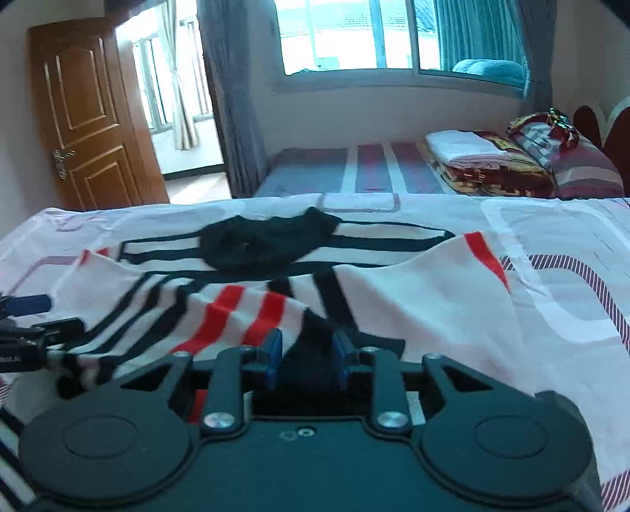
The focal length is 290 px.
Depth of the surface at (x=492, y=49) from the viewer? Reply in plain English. The image puts the surface at (x=492, y=49) at a depth of 1.831 m.
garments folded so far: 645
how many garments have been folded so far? 645 garments
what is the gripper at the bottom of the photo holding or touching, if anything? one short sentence it looks like the gripper's fingers are at the edge of the striped fabric, but it's hard to tell if they're gripping it.
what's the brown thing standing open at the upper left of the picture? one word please door
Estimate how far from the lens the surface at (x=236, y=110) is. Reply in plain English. The surface at (x=236, y=110) has a depth from the camera of 1.446 m.
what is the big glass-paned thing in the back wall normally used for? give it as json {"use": "letting in light and air"}
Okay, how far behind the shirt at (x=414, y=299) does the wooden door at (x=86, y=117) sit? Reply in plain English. The wooden door at (x=86, y=117) is more remote from the camera than the shirt at (x=414, y=299) by 1.057 m.
